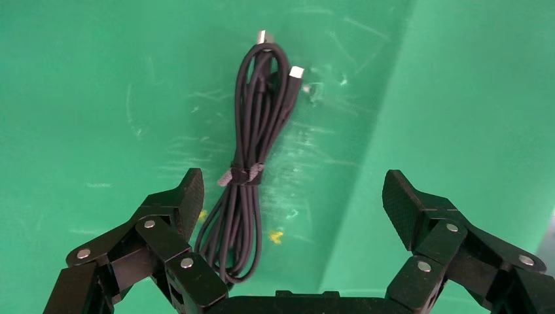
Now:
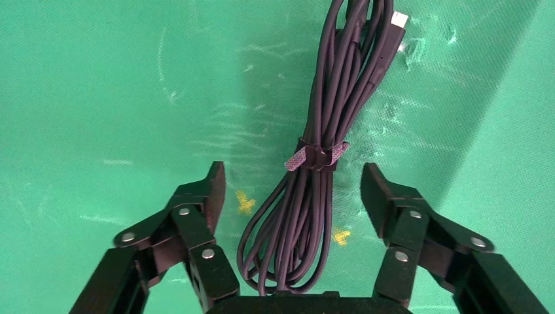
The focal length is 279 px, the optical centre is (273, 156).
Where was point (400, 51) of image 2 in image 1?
[306, 92]
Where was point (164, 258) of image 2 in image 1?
on the gripper
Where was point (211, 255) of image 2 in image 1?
on the gripper
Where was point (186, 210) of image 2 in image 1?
on the gripper
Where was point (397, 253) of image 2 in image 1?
on the gripper
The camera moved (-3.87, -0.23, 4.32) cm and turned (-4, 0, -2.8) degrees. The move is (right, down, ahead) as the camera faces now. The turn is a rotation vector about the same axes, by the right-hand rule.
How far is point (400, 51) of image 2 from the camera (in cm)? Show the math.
Same point in image 1: (306, 92)
Lens distortion: small
Corrected for the turn = (306, 92) rotated by (4, 0, 2.8) degrees = (310, 73)
Disparity in x = 310 - 400 = -90 px
Pixels from centre = 310 - 273 = 37 px
Depth = (focal length * move right - pixels from centre * move ahead) / disparity = (279 * (-3.87) - 37 * 4.32) / (-90) = (-1079.73 - 159.84) / (-90) = -1239.57 / (-90) = 13.8 cm
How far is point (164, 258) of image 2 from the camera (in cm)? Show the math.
Same point in image 1: it moves with the camera, so can't triangulate
Estimated depth: about 10.7 cm
